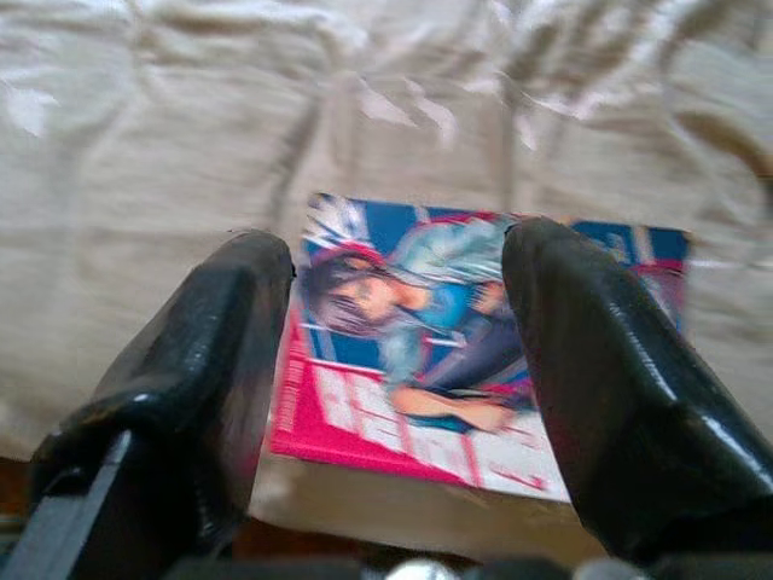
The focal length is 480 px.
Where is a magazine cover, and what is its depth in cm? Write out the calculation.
Location: (404, 373)
Edges: (417, 476), (452, 209)
Span in pixels = √((452 − 417)² + (476 − 209)²) = 269 px
Real span ≈ 14.3 cm
Distance from the camera = focal length × real span ÷ span in pixels = 480 × 14.3 ÷ 269 = 25.5 cm
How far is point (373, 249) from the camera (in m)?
0.267
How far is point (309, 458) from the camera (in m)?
0.244
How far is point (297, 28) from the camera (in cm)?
31.3
